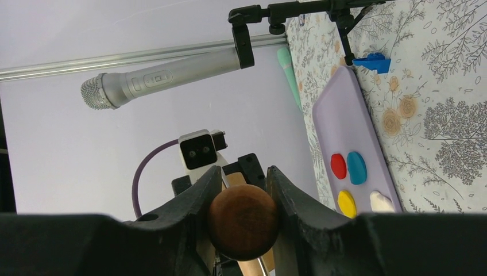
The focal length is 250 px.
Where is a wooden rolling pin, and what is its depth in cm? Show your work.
Position in the image: (242, 213)
Endpoints: (208, 224), (277, 224)
Size in the image = 277 - 208 = 69 px
True size ≈ 2.6 cm
Depth = focal length × true size / size in the image = 250 × 2.6 / 69 = 9.4 cm
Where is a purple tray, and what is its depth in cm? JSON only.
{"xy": [346, 132], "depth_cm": 48.4}
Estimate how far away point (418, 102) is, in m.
0.300
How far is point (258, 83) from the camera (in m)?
0.850
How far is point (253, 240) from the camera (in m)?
0.089
